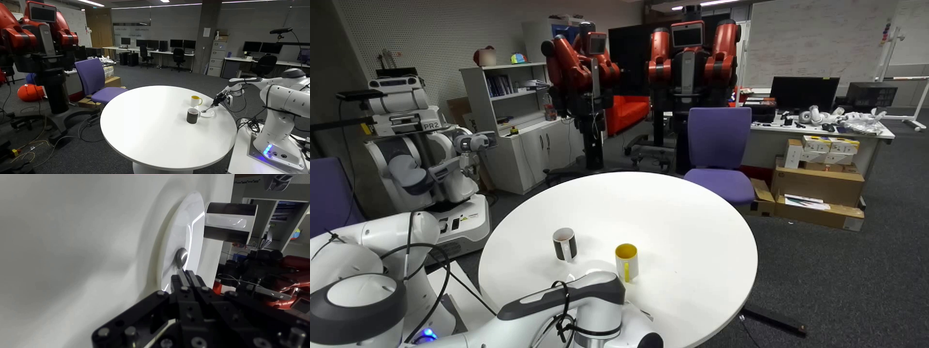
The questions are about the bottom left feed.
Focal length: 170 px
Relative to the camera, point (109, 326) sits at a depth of 87 millimeters.
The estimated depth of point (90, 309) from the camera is 118 millimeters.
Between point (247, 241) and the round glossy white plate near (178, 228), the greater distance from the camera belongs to point (247, 241).
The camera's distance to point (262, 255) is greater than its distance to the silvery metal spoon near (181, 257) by 1579 millimeters.
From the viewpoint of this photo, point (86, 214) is 96 millimeters away.
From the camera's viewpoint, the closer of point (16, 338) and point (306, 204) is point (16, 338).
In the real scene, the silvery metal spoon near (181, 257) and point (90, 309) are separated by 159 millimeters, point to point.
